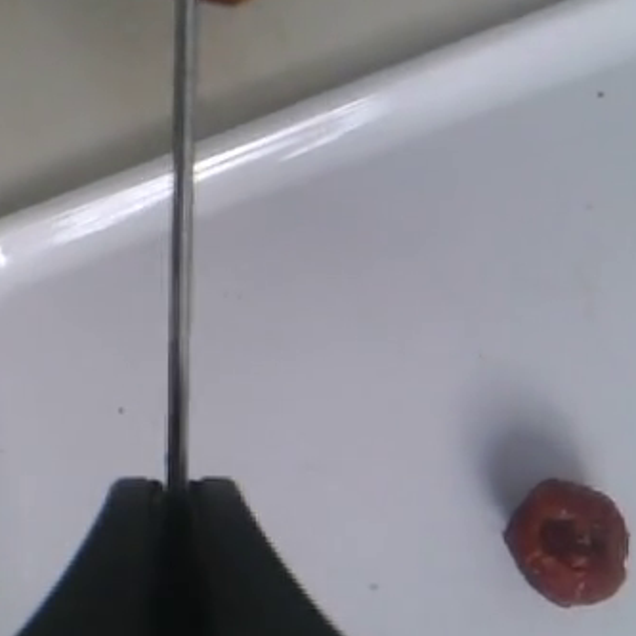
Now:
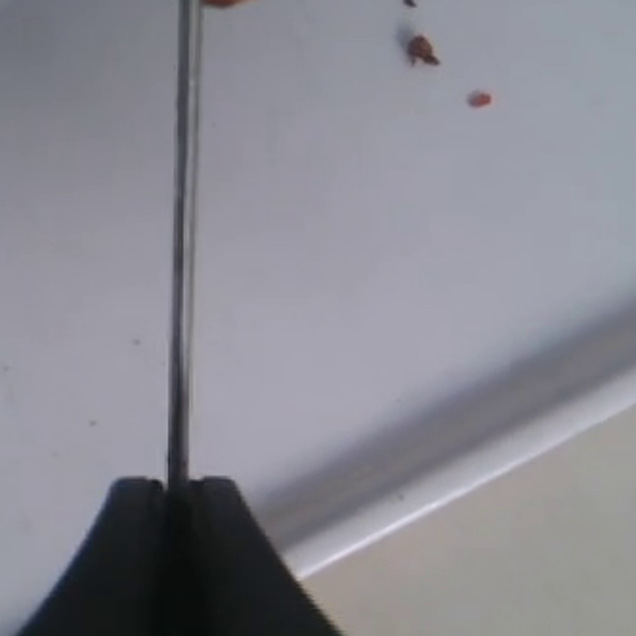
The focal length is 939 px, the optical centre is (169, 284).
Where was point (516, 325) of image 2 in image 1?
out of view
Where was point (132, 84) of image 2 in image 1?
[399, 304]
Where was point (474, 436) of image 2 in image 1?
out of view
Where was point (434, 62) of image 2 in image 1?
out of view
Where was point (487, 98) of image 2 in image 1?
out of view
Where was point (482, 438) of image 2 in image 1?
out of view
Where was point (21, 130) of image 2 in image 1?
[275, 328]
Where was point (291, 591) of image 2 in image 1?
on the gripper
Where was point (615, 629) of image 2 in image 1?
out of view
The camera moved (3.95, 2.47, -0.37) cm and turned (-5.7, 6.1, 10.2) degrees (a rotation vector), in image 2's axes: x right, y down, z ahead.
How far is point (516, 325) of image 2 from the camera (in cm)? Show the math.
Same point in image 1: out of view, so can't triangulate
Depth: about 20.2 cm
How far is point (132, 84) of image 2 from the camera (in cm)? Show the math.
Same point in image 1: (399, 304)
Lens distortion: small
Corrected for the turn = (399, 304) rotated by (5.7, -6.1, -10.2) degrees = (288, 180)
Parallax in x = 288 - 132 = 156 px
Pixels from centre = 288 - 169 = 119 px
Depth = (focal length * move right - pixels from centre * move ahead) / parallax = (939 * 3.95 - 119 * (-0.37)) / 156 = (3709.05 - (-44.03)) / 156 = 3753.08 / 156 = 24.1 cm
